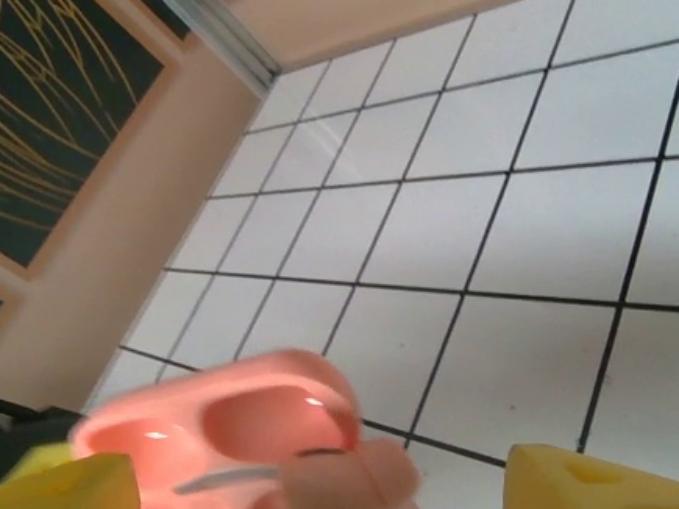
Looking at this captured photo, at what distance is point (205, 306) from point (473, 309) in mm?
298

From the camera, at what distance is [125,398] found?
0.379 feet

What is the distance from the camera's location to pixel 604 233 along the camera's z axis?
1.216ft

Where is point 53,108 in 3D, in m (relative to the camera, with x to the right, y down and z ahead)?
(-0.327, -0.167, 0.684)

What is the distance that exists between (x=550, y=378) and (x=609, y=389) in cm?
3.2

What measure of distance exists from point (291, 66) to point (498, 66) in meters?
0.390

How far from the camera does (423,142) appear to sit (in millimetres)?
531

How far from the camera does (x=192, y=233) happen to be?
708mm

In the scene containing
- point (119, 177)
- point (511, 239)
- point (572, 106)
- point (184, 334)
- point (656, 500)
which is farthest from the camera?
point (119, 177)

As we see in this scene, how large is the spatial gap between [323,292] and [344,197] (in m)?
0.102

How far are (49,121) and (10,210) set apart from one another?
0.363 feet

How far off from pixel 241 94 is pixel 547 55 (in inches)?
18.68

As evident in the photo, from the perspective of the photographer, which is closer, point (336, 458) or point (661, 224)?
point (336, 458)

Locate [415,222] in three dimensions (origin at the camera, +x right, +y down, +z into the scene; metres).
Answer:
(0.058, -0.025, 0.478)

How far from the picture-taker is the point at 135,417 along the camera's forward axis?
11.3cm

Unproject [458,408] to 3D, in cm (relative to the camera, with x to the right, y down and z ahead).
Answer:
(6.9, 9.0, 36.5)

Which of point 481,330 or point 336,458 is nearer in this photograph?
point 336,458

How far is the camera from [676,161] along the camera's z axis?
369mm

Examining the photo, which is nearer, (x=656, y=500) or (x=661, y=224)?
(x=656, y=500)

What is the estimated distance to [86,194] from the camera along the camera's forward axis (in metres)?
0.709

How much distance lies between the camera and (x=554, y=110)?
1.491ft

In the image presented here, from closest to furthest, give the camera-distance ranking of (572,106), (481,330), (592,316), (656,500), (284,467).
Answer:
(656,500), (284,467), (592,316), (481,330), (572,106)

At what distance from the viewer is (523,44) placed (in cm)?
52.1
